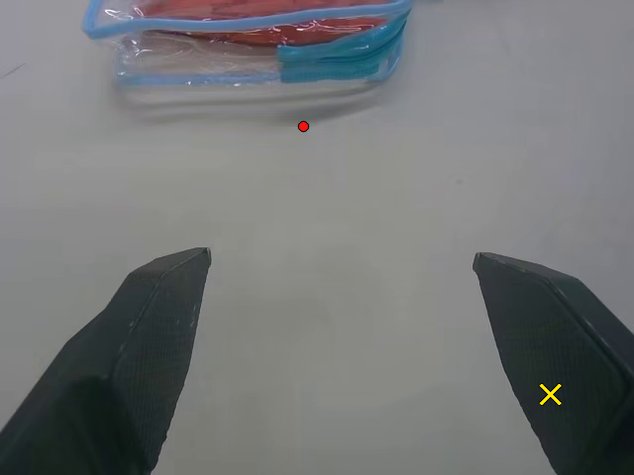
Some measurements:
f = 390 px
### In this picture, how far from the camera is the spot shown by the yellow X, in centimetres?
6.9 centimetres.

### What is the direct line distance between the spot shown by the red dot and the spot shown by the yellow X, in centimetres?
17.9 centimetres.

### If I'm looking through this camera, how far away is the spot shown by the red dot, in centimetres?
21.6 centimetres.

